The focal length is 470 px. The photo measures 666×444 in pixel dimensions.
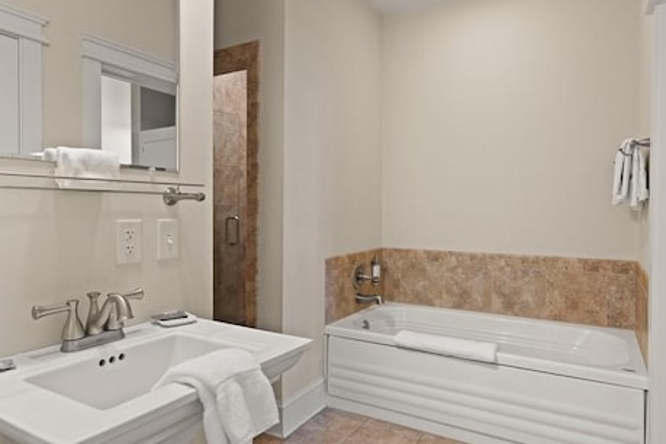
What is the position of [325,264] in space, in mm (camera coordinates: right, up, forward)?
(-43, -260, 2867)

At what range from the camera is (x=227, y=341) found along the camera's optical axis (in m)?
1.42

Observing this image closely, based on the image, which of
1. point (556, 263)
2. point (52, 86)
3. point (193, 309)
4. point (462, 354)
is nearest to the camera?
point (52, 86)

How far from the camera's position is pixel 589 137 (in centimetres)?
288

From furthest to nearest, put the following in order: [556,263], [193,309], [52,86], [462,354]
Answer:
[556,263] > [462,354] > [193,309] > [52,86]

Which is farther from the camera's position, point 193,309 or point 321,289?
point 321,289

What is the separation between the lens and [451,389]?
2.46 metres

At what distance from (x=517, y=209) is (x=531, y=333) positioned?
797 mm

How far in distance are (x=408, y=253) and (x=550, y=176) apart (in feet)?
3.61

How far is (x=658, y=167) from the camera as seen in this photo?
74.9 inches

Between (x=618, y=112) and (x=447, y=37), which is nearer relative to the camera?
(x=618, y=112)

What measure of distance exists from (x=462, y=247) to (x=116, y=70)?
250 cm

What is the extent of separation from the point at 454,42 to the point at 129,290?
2.76m

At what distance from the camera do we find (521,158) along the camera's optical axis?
309cm

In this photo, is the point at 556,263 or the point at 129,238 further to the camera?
the point at 556,263

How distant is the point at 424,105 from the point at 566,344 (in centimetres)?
185

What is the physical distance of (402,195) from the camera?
3.52 metres

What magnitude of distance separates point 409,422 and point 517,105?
6.88ft

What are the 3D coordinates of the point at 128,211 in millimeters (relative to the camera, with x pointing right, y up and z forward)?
(-643, 35, 1485)

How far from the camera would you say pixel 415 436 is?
2486 mm

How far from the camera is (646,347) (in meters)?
2.24

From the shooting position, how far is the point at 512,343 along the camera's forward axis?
300 cm

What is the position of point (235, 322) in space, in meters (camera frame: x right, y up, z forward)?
(-0.58, -0.60, 2.81)
